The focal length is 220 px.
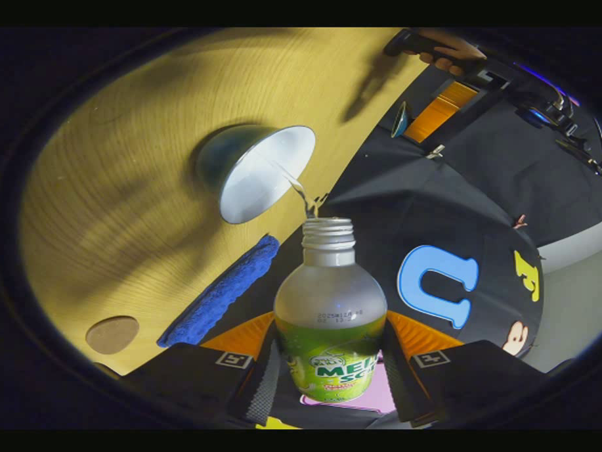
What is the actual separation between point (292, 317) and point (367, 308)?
0.038m

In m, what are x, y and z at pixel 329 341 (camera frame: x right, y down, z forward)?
(0.012, 0.064, 0.087)

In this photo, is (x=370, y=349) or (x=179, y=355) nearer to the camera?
(x=179, y=355)

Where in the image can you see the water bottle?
[330, 307]

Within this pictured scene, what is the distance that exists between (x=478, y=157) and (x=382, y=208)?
1.261 feet

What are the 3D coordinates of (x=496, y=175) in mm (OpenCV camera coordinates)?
(588, -190, 410)

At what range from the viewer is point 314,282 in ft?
0.323

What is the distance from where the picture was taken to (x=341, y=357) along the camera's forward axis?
89 mm

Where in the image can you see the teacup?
[256,171]

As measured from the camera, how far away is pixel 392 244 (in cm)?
53.5

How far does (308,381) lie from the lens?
0.337 ft

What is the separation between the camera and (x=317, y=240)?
0.338 ft

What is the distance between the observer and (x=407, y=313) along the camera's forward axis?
19.31 inches

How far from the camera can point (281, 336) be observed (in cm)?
10.4

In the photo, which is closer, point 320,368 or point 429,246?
point 320,368

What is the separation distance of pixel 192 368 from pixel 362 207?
0.579 meters

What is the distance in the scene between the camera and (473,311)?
1.370 feet

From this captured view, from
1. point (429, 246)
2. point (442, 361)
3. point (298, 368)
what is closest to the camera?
point (442, 361)

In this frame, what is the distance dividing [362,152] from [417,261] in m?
0.403
